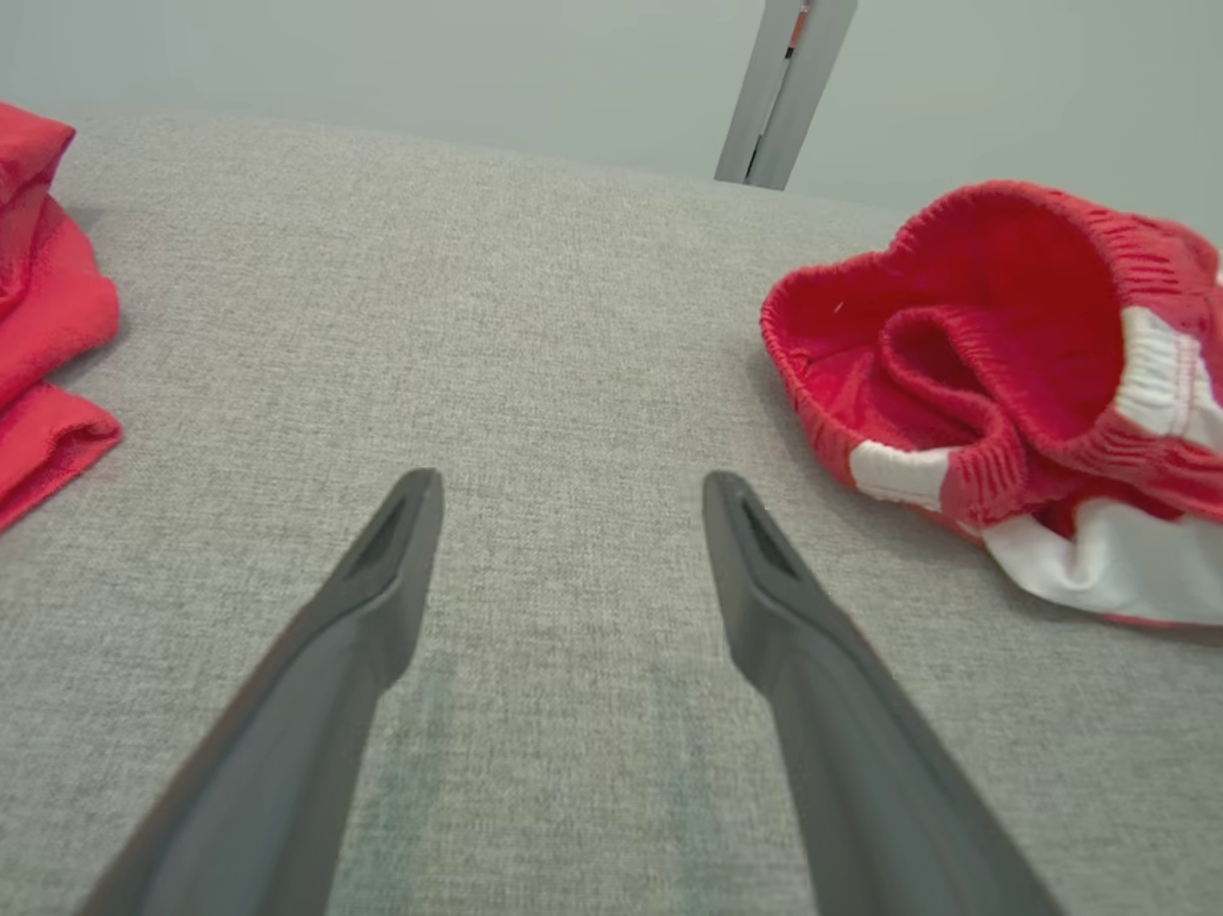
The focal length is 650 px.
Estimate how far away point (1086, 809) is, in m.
0.131
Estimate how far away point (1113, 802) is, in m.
0.132
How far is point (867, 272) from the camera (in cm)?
18.4
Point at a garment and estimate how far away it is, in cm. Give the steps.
Location: (1051, 389)
Edge pixels: (1053, 601), (1158, 221)
Size in the image = sqrt((1158 - 1053)^2 + (601 - 221)^2) = 394 px
Physical size ≈ 9.0 cm
Depth = focal length * physical size / size in the image = 650 * 9.0 / 394 = 14.8 cm
